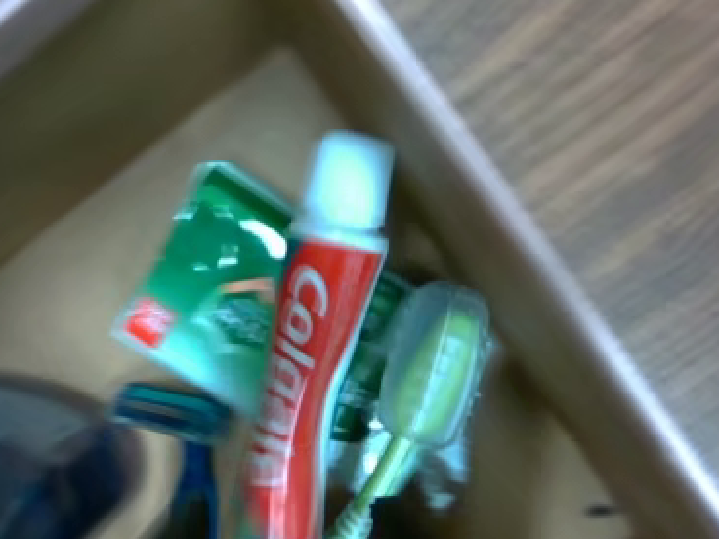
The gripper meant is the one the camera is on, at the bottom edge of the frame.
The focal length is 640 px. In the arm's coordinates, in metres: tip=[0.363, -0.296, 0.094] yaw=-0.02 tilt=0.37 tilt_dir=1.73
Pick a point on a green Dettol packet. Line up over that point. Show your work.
Green Dettol packet: pixel (198, 315)
Where the gripper would land: (312, 375)
Gap right in the picture ≈ -0.030 m
Gap up in the picture ≈ 0.021 m
Picture right, in the arm's axes = (cos(yaw), sin(yaw)) = (cos(-0.02), sin(-0.02)) = (1.000, -0.020)
Picture up, in the arm's axes = (-sin(yaw), cos(yaw)) = (0.020, 1.000)
Move = gap right × picture right + gap up × picture up = -0.030 × (1.000, -0.020) + 0.021 × (0.020, 1.000) = (-0.030, 0.022) m
New position = tip + move = (0.363, -0.296) + (-0.030, 0.022) = (0.333, -0.274) m
Distance to move = √((-0.030)² + 0.022²) = 0.037 m
Lined up already (within 0.02 m)? 0.037 ≥ 0.02, so no
